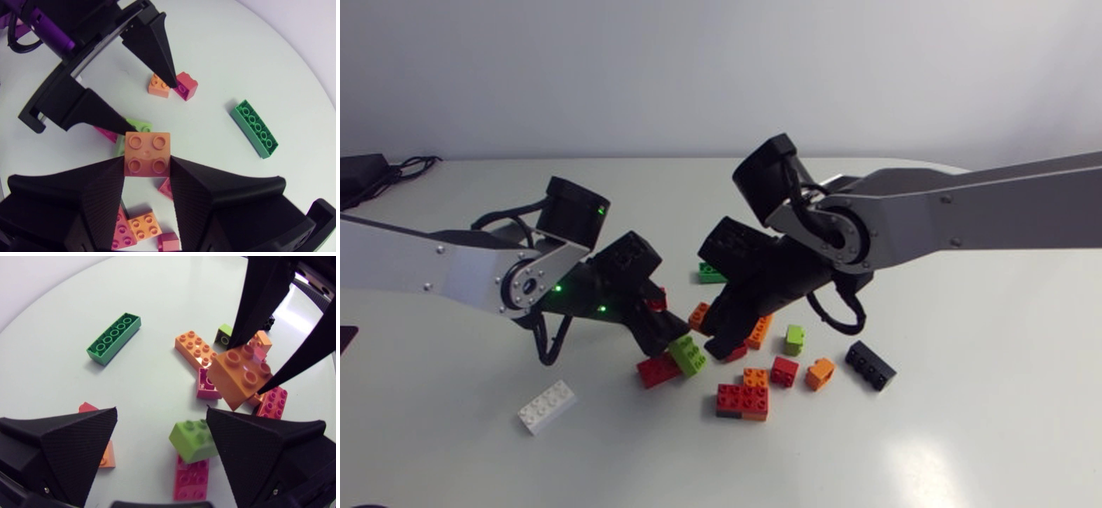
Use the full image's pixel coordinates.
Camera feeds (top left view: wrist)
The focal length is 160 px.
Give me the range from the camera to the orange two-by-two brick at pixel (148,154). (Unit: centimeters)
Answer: Approx. 10.7 cm
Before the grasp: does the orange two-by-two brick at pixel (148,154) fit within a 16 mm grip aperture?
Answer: No
